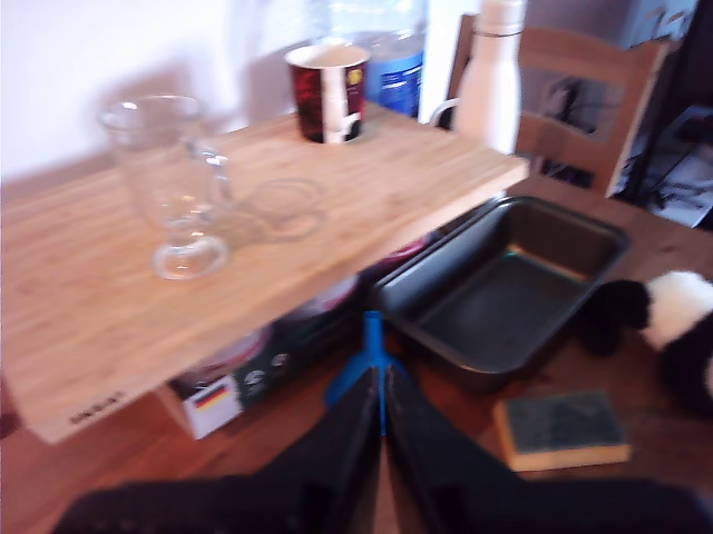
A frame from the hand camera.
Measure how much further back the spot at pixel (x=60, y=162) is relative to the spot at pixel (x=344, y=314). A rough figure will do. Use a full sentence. Depth-wise, the spot at pixel (x=60, y=162) exceeds the spot at pixel (x=344, y=314) by 0.09 m.
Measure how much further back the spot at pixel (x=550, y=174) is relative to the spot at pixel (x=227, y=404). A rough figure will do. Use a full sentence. Depth-wise, the spot at pixel (x=550, y=174) exceeds the spot at pixel (x=227, y=404) by 0.42 m.
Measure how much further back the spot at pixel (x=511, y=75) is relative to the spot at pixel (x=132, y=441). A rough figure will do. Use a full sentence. Depth-wise, the spot at pixel (x=511, y=75) exceeds the spot at pixel (x=132, y=441) by 0.09 m.
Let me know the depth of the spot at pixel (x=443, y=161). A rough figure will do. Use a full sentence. The camera sees the spot at pixel (x=443, y=161) at a depth of 0.51 m.
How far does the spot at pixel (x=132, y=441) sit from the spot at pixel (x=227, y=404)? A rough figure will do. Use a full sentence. The 3D distance between the spot at pixel (x=227, y=404) and the spot at pixel (x=132, y=441) comes to 0.09 m.
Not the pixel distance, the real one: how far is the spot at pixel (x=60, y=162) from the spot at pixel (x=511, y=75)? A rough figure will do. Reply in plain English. Straight-line distance, the spot at pixel (x=60, y=162) to the spot at pixel (x=511, y=75): 0.49 m.
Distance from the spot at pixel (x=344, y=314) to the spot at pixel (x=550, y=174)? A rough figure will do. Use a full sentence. Measured in 3D, the distance from the spot at pixel (x=550, y=174) to the spot at pixel (x=344, y=314) is 0.52 m.
